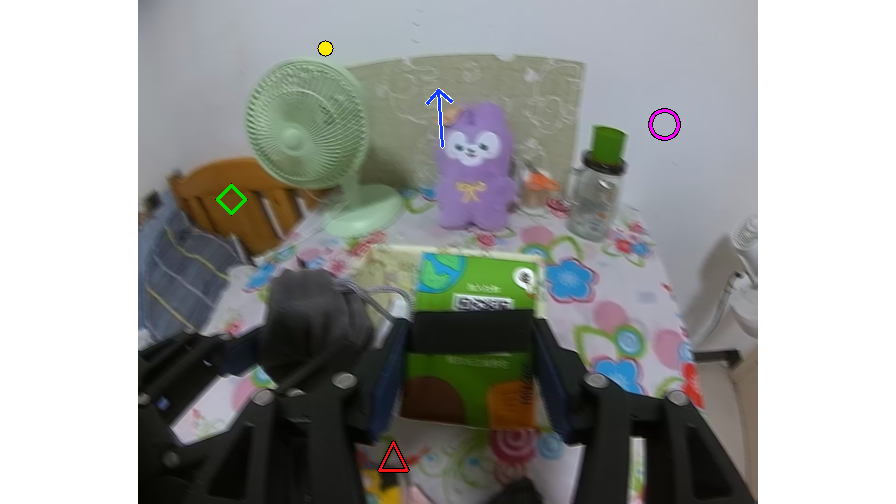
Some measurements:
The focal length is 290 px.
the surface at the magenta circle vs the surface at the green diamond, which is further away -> surface at the green diamond
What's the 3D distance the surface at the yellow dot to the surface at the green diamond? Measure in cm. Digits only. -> 61.8
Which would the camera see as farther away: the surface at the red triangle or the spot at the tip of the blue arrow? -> spot at the tip of the blue arrow
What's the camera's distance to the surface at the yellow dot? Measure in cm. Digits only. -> 44.4
